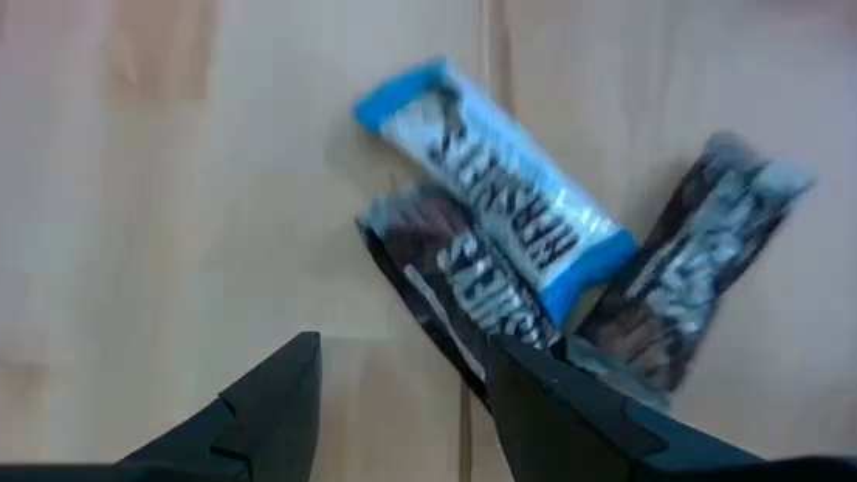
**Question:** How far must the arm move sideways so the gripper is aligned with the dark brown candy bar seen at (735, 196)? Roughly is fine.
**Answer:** 9cm to the right

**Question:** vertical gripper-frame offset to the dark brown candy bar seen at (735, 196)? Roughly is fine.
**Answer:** 3cm up

